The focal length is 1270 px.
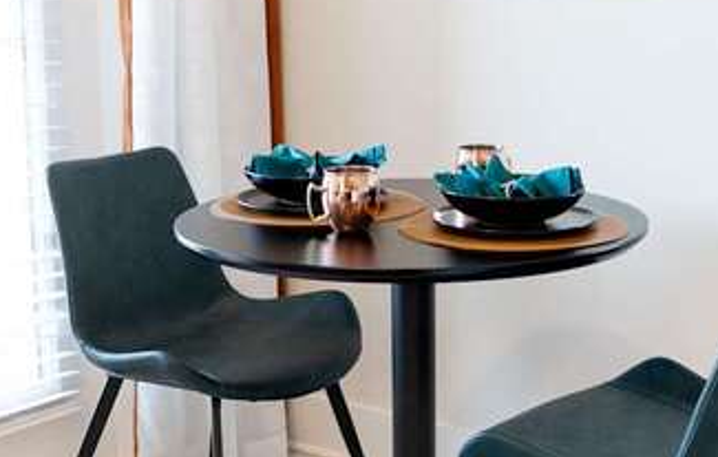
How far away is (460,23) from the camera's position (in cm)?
269

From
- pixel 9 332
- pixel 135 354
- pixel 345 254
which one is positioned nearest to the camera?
pixel 345 254

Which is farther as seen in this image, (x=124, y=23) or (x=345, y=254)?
(x=124, y=23)

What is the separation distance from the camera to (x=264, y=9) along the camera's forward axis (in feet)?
9.44

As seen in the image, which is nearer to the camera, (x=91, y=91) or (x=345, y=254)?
(x=345, y=254)

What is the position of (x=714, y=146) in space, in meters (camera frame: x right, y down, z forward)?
(0.68, -0.15, 2.38)

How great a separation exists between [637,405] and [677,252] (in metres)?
0.51

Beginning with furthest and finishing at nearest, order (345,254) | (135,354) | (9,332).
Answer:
(9,332)
(135,354)
(345,254)

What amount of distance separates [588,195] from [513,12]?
466mm

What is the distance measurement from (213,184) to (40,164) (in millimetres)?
360

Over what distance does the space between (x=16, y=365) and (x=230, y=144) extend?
0.65 metres

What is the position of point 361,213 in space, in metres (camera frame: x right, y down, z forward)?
(0.00, -0.02, 2.02)

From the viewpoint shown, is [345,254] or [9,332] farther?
[9,332]

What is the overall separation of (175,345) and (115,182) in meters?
0.36

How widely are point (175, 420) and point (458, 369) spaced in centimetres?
63

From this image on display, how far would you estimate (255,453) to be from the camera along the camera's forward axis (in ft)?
9.73

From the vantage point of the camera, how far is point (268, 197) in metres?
2.26

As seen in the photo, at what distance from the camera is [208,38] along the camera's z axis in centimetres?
273

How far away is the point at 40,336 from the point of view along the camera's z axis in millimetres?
2803

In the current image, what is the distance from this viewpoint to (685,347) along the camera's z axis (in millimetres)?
2479

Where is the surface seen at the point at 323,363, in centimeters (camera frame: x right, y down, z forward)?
(-6, 24, 233)

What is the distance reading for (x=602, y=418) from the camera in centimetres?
199

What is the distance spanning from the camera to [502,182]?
1.99 m
